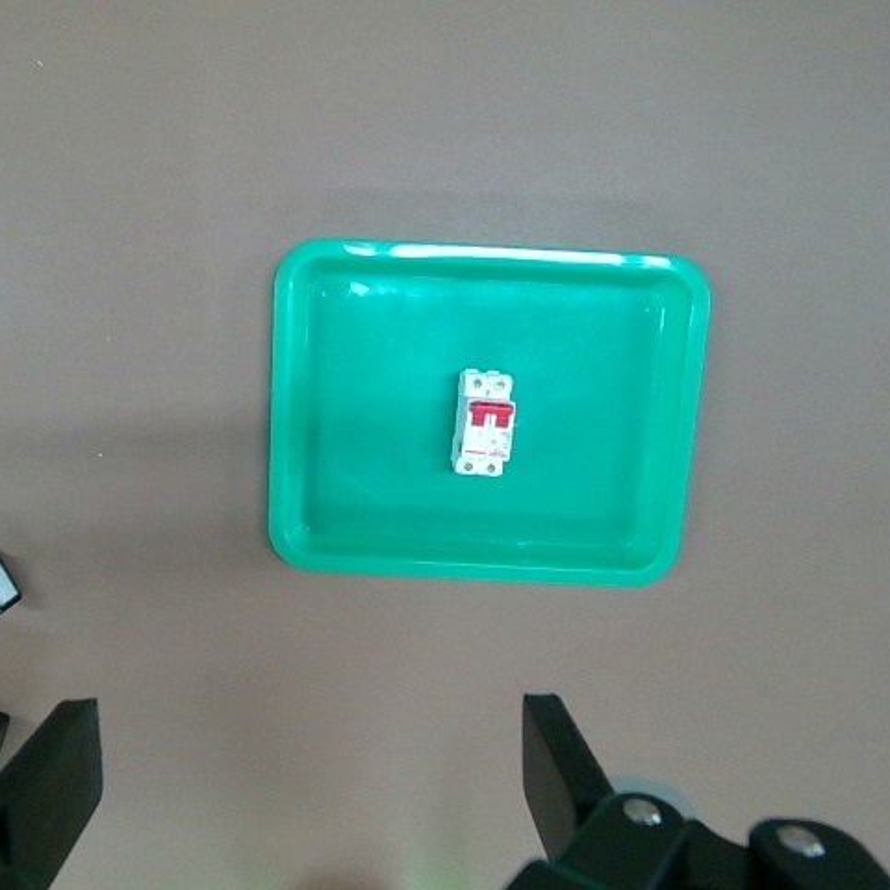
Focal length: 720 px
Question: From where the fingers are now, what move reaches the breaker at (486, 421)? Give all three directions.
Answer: In gripper coordinates, the offset from the fingertips to the breaker at (486, 421) is 10.7 centimetres right, 3.7 centimetres up and 36.6 centimetres forward.

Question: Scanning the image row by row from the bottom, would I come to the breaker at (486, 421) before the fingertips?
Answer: No.

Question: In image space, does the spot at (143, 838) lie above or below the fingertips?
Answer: The spot at (143, 838) appears below the fingertips in the photo.

